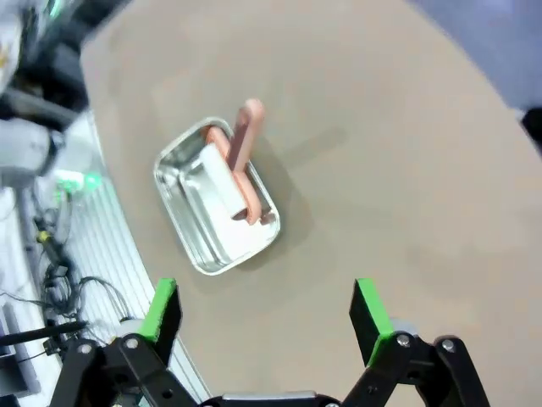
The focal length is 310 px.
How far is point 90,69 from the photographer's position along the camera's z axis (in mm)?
588

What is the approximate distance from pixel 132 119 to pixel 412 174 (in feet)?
1.582

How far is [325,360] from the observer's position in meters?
0.371

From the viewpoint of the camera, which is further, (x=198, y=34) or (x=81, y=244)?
(x=81, y=244)

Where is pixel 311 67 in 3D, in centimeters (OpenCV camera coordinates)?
(5.9, -21.2, 42.2)

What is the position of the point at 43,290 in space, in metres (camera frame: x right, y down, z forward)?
(-0.684, 0.243, 0.715)

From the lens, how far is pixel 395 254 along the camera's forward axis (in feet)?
1.186

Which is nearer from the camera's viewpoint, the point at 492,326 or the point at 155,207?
the point at 492,326

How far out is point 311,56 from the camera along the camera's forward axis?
42.4 centimetres

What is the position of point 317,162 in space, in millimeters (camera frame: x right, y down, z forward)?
(61, -63, 405)

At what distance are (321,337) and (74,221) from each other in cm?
73.0

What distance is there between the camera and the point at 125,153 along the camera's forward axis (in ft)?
1.672

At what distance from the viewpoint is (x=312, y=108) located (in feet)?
1.361

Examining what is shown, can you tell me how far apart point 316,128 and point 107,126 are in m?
0.411

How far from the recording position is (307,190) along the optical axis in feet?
1.327

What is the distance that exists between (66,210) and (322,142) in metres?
0.709

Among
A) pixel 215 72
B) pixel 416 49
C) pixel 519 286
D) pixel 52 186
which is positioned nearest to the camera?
pixel 519 286

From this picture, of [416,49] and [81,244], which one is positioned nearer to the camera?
[416,49]

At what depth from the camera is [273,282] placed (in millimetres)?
404

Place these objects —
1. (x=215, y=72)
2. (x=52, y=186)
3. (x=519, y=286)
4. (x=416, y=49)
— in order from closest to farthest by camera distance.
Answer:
1. (x=519, y=286)
2. (x=416, y=49)
3. (x=215, y=72)
4. (x=52, y=186)

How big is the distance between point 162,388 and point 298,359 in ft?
1.153

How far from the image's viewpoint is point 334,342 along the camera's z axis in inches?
14.61

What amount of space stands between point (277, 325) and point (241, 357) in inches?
2.99
